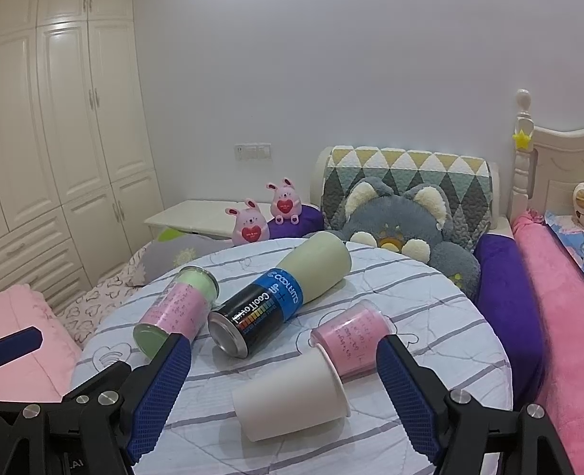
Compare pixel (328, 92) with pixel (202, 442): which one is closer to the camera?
pixel (202, 442)
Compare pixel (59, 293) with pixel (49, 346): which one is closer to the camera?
pixel (49, 346)
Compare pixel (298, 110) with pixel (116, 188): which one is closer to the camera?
pixel (298, 110)
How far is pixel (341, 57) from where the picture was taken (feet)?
3.6
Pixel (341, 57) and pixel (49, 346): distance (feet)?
5.0
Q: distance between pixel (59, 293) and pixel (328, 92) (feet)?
6.4
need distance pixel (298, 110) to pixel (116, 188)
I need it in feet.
4.4
